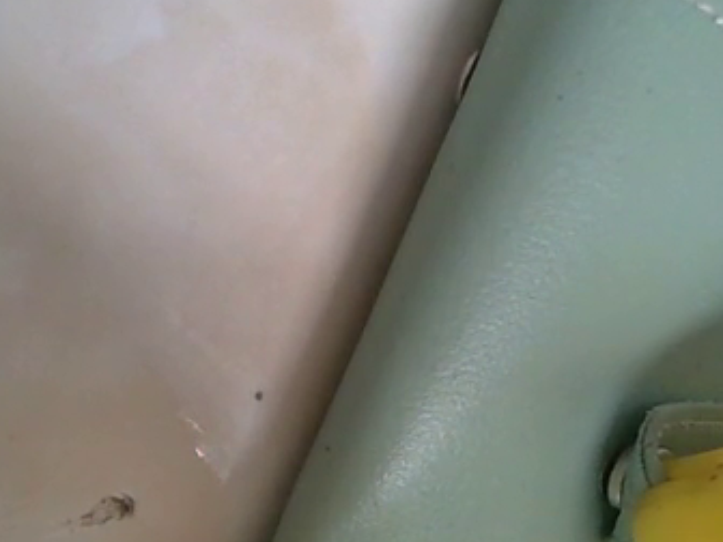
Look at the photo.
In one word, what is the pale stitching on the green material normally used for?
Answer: Joining
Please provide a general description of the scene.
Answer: A smooth green item resembling leather covers the right side of the view, resting on a glossy beige surface with a few dark marks. Part of a yellow object is visible in the lower right corner, beside a small stitched green piece.
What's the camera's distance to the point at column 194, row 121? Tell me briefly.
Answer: 7.4 cm, roughly.
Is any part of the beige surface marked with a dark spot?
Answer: Yes, it is.
